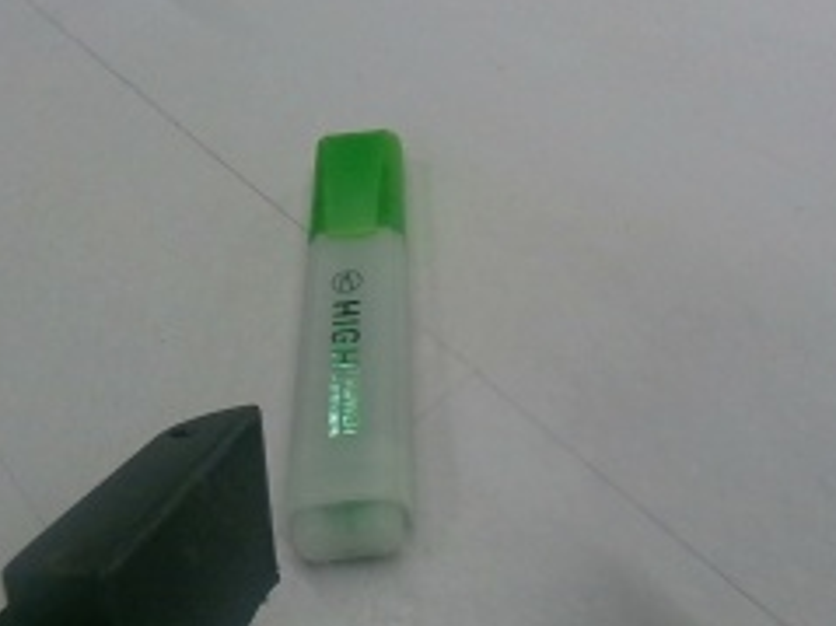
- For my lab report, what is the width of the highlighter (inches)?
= 1
